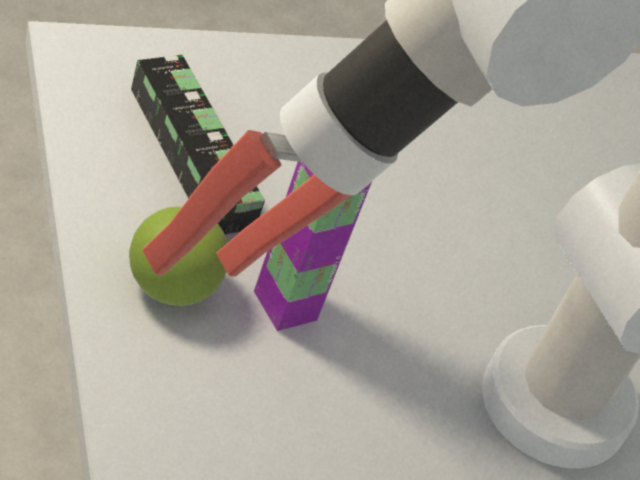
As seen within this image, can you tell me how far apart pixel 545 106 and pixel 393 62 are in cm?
78.0

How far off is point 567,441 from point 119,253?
41.1 centimetres

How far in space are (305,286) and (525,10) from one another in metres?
0.525

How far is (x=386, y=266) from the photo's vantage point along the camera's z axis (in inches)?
53.68

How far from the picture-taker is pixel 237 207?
131.6cm

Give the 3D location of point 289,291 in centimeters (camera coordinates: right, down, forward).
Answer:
(-2.5, 4.3, 124.4)

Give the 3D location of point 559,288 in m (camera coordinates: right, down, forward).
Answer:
(0.223, 0.045, 1.401)

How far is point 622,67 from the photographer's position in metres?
1.660

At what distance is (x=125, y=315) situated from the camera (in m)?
1.249

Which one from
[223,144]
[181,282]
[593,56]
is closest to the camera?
[593,56]

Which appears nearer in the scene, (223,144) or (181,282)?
(181,282)

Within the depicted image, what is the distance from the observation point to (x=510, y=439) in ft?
4.117

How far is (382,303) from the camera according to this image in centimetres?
133.2

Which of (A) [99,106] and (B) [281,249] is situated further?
(A) [99,106]

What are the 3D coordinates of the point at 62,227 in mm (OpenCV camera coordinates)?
(-222, -11, 1297)

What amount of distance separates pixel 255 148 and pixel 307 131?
0.034 m

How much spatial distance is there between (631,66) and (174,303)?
0.675 meters

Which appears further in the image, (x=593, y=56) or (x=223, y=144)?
(x=223, y=144)

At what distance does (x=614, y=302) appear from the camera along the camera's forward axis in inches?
44.05

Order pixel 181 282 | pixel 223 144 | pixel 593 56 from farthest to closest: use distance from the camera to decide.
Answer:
pixel 223 144, pixel 181 282, pixel 593 56

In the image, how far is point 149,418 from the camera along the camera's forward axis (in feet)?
3.891

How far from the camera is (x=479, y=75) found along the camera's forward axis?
0.816 metres

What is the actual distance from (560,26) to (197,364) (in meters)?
0.551
